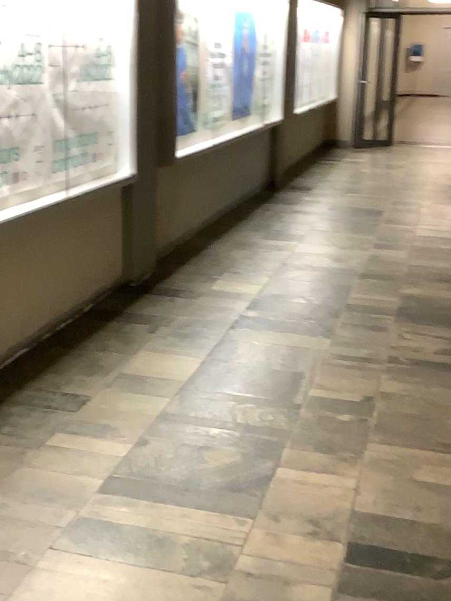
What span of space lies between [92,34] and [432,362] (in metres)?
2.53

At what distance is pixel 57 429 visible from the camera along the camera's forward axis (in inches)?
136

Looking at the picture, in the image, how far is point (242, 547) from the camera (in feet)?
8.87

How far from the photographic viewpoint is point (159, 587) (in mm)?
2495

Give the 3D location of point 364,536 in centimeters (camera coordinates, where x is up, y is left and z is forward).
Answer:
(-76, -45, 279)

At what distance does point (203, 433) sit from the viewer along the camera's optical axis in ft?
11.3

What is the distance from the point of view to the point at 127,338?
4.56 m

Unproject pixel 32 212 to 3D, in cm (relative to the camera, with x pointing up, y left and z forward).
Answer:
(44, 96, 411)

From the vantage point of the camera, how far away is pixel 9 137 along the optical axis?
378 centimetres

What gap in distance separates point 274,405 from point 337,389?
1.19 feet

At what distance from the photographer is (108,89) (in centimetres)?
477

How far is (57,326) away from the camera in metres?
4.54

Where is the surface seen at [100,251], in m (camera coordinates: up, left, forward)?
(0.29, 0.75, 4.95)

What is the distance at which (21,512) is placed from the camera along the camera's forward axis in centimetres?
284
